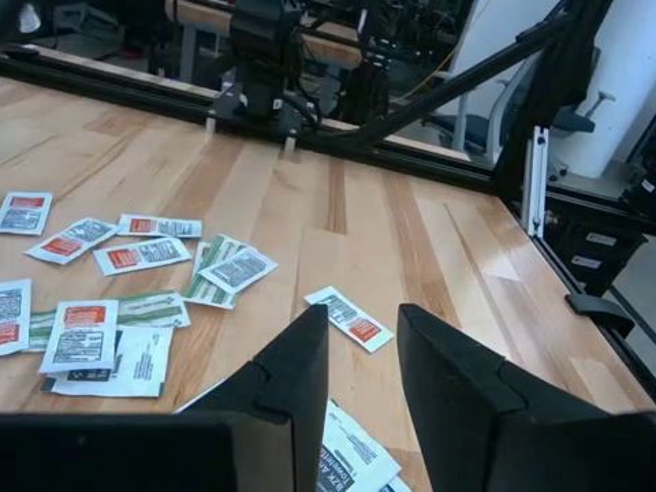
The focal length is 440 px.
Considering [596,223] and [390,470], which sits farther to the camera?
[596,223]

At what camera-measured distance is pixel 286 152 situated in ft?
1.896

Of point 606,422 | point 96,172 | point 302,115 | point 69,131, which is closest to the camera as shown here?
point 606,422

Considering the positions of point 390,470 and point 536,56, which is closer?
point 390,470

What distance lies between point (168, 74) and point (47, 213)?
2.229 metres

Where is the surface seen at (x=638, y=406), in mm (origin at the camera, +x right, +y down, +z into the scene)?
(222, 115, 313)

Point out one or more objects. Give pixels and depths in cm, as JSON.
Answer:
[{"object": "packets", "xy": [90, 317], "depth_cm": 26.0}]

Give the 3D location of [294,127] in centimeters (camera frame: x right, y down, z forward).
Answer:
(-4.5, -15.8, 59.4)

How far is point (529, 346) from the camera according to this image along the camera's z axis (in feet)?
1.131

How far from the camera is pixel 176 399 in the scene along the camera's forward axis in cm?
22.7

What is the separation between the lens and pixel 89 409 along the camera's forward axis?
0.693ft

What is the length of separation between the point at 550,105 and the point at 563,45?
0.234ft

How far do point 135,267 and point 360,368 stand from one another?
0.170 meters

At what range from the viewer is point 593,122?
356.5cm

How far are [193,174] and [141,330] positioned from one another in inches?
9.16

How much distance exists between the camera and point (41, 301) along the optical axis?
0.856 feet

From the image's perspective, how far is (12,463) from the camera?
0.036 meters

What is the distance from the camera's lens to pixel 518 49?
21.02 inches
